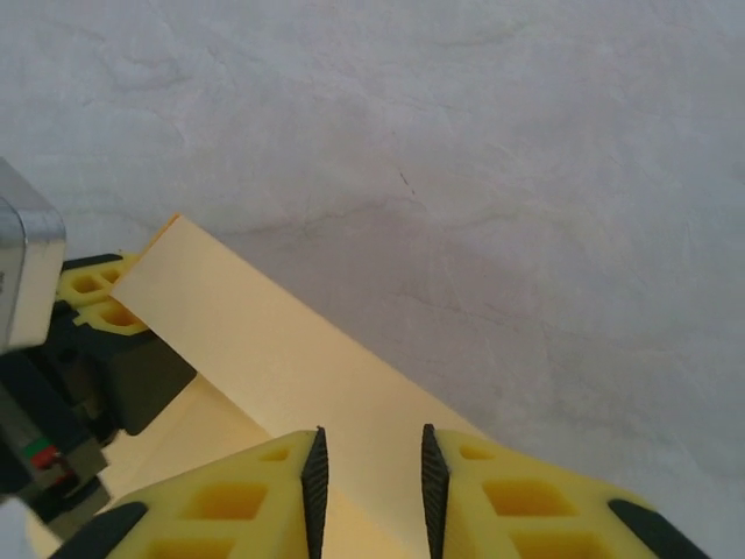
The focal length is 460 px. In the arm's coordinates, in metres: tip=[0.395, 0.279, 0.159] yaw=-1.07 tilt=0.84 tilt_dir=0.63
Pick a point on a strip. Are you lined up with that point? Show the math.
Strip: at (268, 349)
Where the gripper would land if lowered straight down: (398, 455)
Offset right in the picture ~ -0.043 m
Offset up in the picture ~ 0.034 m
Picture right, in the arm's axes = (cos(yaw), sin(yaw)) = (cos(-1.07), sin(-1.07)) = (0.480, -0.877)
Picture up, in the arm's axes = (-sin(yaw), cos(yaw)) = (0.877, 0.480)
Move = offset right * picture right + offset up * picture up = -0.043 * (0.480, -0.877) + 0.034 * (0.877, 0.480) = (0.009, 0.054) m
New position = tip + move = (0.395, 0.279) + (0.009, 0.054) = (0.404, 0.333) m
Length of the move = sqrt(0.009**2 + 0.054**2) = 0.055 m
Lined up (within 0.02 m)? 0.055 >= 0.02, so no
